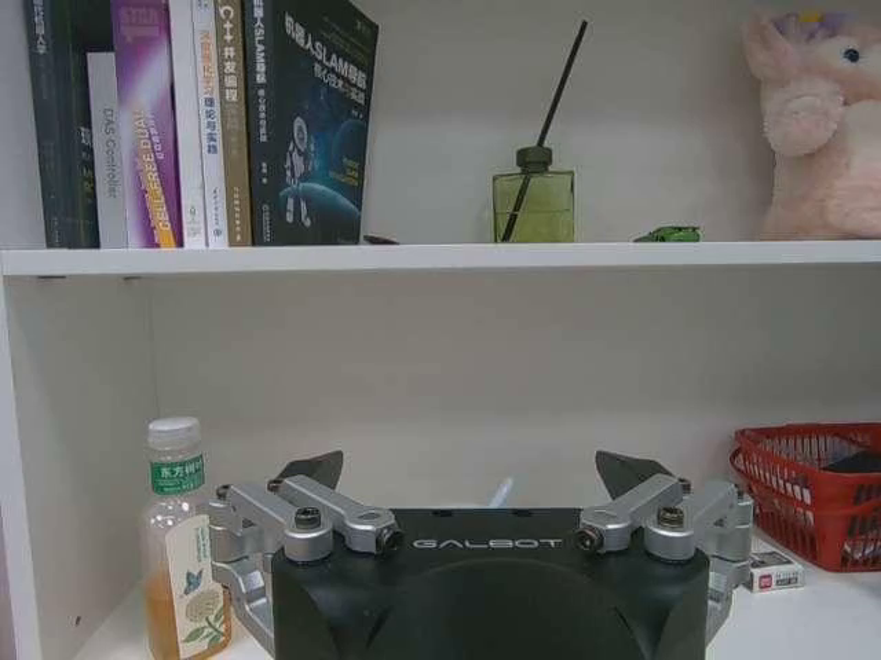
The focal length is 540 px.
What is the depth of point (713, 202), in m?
0.684
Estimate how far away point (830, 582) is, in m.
0.557
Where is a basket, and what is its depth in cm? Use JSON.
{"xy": [823, 514], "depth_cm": 56.2}
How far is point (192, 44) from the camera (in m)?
0.437
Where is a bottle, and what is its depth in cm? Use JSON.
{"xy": [545, 219], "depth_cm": 59.8}
